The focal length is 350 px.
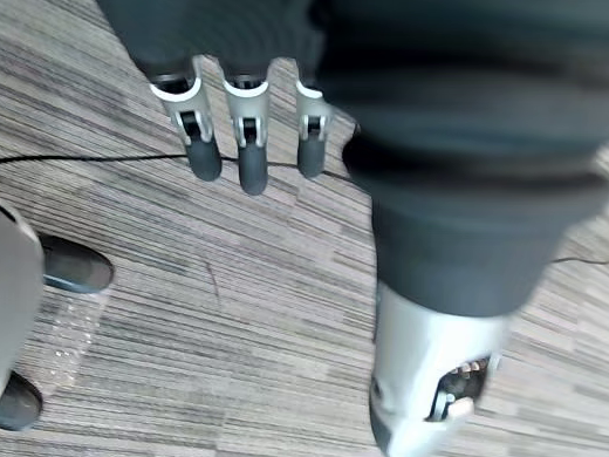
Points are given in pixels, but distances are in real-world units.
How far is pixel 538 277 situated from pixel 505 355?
106.9 cm

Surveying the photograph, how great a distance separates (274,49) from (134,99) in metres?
0.575

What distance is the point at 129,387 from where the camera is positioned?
20.98 inches

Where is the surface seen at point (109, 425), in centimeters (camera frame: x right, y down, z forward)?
(-30.1, 30.4, 51.7)

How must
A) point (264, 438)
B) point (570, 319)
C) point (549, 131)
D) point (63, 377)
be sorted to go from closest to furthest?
point (549, 131)
point (63, 377)
point (264, 438)
point (570, 319)

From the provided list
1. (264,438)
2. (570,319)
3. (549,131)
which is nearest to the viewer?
(549,131)

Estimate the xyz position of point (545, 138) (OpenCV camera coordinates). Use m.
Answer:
(0.034, -0.012, 0.052)

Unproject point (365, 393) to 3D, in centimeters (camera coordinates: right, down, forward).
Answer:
(13.0, 34.9, 74.0)

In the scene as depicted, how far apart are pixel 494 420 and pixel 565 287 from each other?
46.3 centimetres

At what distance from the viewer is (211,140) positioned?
156 mm

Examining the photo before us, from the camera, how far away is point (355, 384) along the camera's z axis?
72.9 cm

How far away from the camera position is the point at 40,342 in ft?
1.587

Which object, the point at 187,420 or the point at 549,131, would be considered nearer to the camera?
the point at 549,131

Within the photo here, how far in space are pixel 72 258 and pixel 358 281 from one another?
0.518 m

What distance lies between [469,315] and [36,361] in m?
0.610

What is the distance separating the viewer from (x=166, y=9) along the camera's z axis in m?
0.059

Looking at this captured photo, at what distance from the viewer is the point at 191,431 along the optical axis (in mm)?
572

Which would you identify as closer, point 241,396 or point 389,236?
point 389,236

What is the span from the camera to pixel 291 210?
67.6 centimetres

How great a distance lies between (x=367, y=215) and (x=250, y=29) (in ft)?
2.335

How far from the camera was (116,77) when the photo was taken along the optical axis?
1.769 feet

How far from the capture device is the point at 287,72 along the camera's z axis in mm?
686
